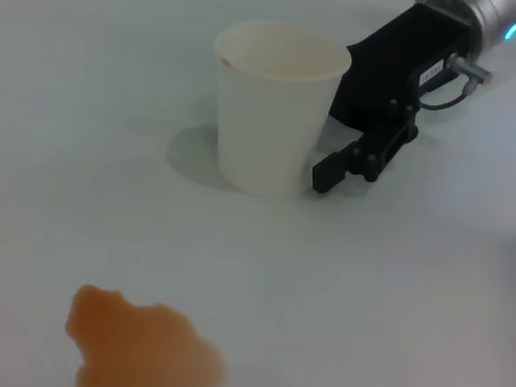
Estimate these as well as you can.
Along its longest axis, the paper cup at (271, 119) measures 96 mm.
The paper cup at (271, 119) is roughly 61 mm across.
